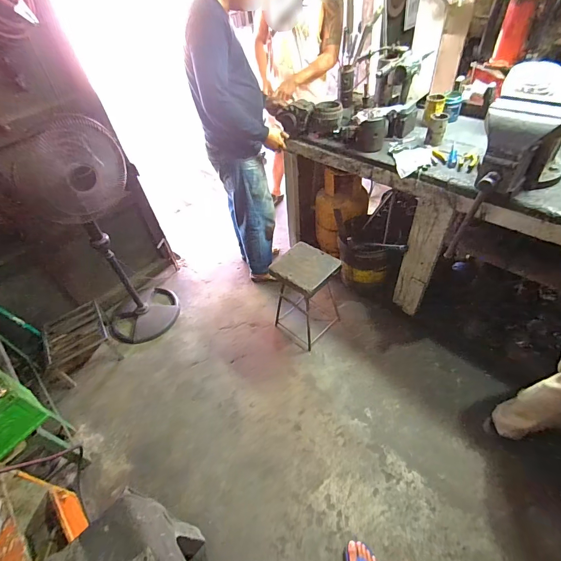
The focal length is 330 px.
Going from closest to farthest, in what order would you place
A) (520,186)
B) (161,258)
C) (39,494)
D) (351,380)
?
(520,186), (39,494), (351,380), (161,258)

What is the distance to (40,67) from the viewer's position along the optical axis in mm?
1299

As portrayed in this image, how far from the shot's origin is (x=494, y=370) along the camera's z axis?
68.34 inches

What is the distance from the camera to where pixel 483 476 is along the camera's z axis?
1344 mm

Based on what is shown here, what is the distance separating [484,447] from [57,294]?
7.383 feet

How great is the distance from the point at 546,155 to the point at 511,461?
1.167 metres

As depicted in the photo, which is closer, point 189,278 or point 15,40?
point 15,40

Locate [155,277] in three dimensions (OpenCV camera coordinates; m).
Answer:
(-0.872, -0.018, 2.253)

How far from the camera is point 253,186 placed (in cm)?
172.2

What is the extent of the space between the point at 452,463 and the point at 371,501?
0.395 metres

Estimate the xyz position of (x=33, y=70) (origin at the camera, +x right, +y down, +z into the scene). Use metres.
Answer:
(-0.977, -0.825, 1.286)

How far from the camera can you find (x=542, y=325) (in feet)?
5.184

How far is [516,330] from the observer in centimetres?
165.7

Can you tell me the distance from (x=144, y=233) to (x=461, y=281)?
187.6 centimetres

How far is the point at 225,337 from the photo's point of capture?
1.934m

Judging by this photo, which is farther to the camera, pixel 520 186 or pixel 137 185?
pixel 137 185

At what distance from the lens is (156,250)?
2.178m

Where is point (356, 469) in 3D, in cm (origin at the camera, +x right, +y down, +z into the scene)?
(31.6, 79.0, 137.2)

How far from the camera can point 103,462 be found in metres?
1.497

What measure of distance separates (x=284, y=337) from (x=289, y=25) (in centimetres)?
174.6

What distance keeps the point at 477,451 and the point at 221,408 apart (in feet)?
3.799

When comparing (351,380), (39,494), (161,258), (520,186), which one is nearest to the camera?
(520,186)

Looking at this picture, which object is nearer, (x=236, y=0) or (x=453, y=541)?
(x=453, y=541)
